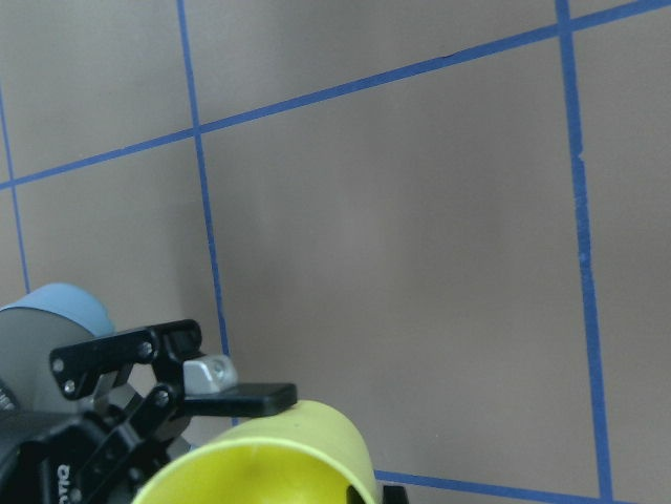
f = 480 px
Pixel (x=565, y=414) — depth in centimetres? About 41.8 cm from the camera.
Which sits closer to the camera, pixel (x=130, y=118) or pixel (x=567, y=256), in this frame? Pretty sure it's pixel (x=567, y=256).
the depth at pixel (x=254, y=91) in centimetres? I'd say 53.6 cm.
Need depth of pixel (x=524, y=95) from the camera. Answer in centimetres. Depth: 40.8 cm.
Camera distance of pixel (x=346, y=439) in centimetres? The camera is 19.1 cm from pixel (x=346, y=439).
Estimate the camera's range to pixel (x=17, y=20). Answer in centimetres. Around 72.3 cm.
